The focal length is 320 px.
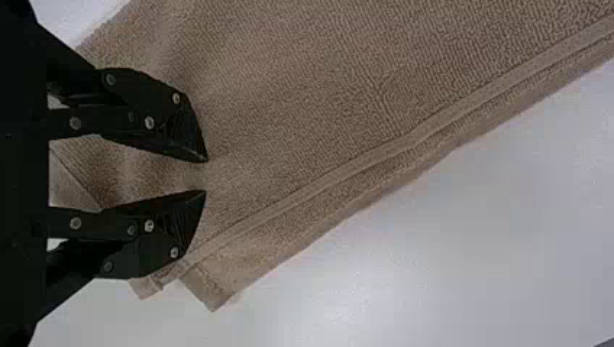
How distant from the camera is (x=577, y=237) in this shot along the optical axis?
0.736ft

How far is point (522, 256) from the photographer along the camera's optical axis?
0.23m

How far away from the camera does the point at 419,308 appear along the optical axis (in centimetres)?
24.6

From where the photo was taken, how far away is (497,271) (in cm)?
23.4

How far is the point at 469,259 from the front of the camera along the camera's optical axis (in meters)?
0.23

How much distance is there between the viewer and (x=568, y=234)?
0.737ft

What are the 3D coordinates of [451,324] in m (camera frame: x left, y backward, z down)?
(-0.110, -0.246, 0.120)

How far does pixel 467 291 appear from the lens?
239mm

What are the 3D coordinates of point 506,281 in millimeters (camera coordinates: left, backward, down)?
(-147, -235, 82)

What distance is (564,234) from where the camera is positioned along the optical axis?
225 millimetres

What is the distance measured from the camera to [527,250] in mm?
230
